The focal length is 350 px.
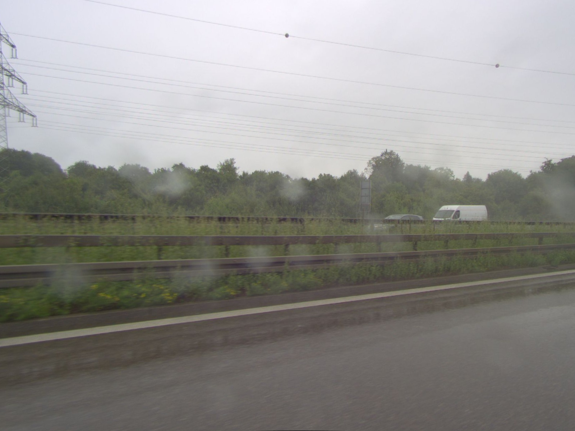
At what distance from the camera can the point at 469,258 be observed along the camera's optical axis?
33.1ft

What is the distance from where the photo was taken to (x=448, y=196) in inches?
2802

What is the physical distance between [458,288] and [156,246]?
26.3ft

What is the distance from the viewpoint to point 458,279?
382 inches

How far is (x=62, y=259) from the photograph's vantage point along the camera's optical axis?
5.64m

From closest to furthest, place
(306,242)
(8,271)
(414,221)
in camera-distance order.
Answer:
(8,271) → (306,242) → (414,221)

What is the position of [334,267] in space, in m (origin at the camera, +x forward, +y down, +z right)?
(7.75, 1.09, 1.02)

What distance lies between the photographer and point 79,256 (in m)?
5.91

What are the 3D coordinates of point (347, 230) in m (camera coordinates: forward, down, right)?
(10.09, 0.41, 1.74)

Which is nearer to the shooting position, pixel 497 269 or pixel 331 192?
pixel 497 269

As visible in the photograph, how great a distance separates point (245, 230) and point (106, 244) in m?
3.22

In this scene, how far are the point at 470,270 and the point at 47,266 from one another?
9.63 metres

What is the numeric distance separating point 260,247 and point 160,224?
7.48ft

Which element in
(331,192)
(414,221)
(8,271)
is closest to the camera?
(8,271)

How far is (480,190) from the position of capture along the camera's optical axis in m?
68.5

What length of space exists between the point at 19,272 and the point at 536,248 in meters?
13.9

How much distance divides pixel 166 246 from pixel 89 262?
53.9 inches

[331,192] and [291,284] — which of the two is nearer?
[291,284]

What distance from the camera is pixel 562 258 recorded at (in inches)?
498

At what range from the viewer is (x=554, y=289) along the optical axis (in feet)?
41.5

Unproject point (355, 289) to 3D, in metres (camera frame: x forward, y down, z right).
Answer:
(7.90, 1.60, 1.53)

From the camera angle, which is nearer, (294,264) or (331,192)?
(294,264)

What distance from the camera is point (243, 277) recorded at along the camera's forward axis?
6859 mm
